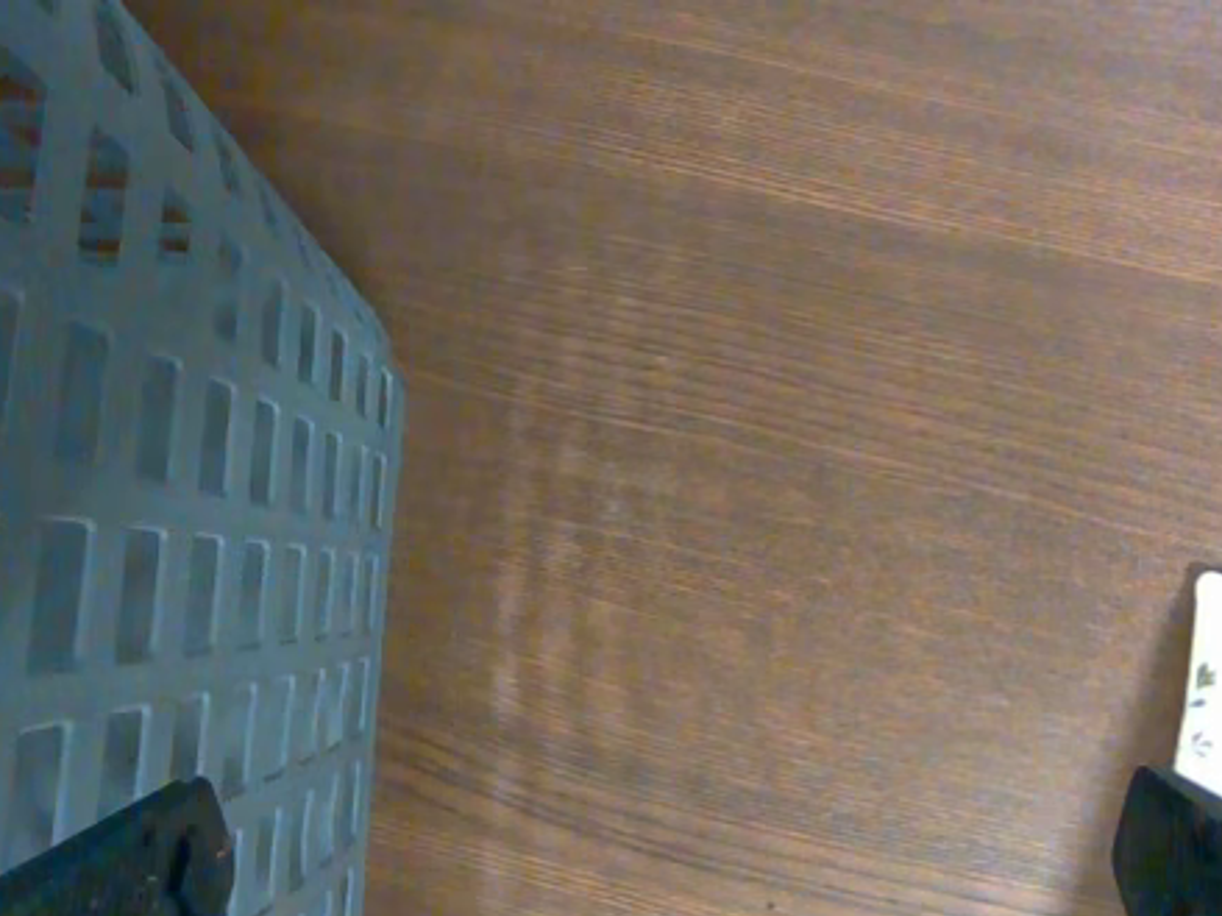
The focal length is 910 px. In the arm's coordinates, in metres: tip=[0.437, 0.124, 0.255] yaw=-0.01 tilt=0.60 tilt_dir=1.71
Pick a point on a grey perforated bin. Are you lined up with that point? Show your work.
Grey perforated bin: at (98, 608)
Spot straight below the gripper: (748, 681)
Offset right in the picture ≈ -0.114 m
Offset up in the picture ≈ 0.023 m
Picture right, in the arm's axes = (cos(yaw), sin(yaw)) = (cos(-0.01), sin(-0.01)) = (1.000, -0.010)
Picture up, in the arm's axes = (-sin(yaw), cos(yaw)) = (0.010, 1.000)
Move = offset right × picture right + offset up × picture up = -0.114 × (1.000, -0.010) + 0.023 × (0.010, 1.000) = (-0.114, 0.024) m
Target = tip + move = (0.437, 0.124) + (-0.114, 0.024) = (0.323, 0.148) m
Length of the move = √((-0.114)² + 0.024²) = 0.116 m
Lined up (within 0.02 m)? 0.116 ≥ 0.02, so no
